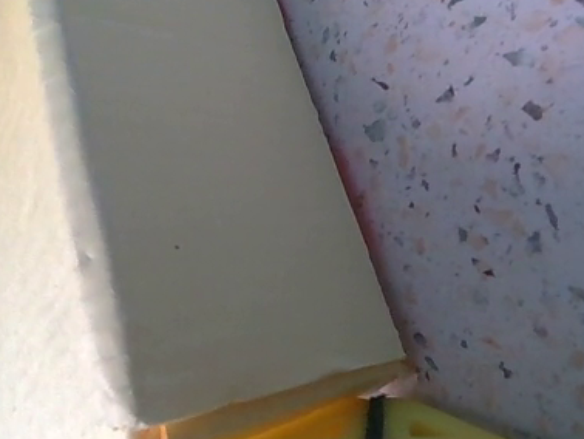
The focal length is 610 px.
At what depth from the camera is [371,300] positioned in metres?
0.092

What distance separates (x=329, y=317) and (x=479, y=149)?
0.103 ft

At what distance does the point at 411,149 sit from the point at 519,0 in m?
0.026

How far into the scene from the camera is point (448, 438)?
0.242 feet

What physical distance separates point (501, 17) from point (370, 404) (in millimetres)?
56

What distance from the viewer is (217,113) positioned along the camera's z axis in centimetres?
8.9

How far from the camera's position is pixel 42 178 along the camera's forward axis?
8.2cm

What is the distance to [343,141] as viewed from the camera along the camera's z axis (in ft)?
0.329

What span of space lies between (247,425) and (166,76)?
0.157 feet

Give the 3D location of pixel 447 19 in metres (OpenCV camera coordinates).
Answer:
(0.022, -0.028, 0.082)

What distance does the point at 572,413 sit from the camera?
0.234 ft

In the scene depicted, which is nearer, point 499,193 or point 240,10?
point 499,193

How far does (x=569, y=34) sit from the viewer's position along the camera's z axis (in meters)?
0.068

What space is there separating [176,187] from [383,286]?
0.036 m

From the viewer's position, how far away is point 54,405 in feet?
0.291

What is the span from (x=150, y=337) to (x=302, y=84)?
5.4cm

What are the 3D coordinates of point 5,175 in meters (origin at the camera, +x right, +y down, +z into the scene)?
(-0.044, -0.007, 0.100)

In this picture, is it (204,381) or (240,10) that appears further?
(240,10)

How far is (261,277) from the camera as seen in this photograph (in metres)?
0.081

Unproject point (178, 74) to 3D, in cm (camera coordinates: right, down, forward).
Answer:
(-1.6, -2.1, 8.8)
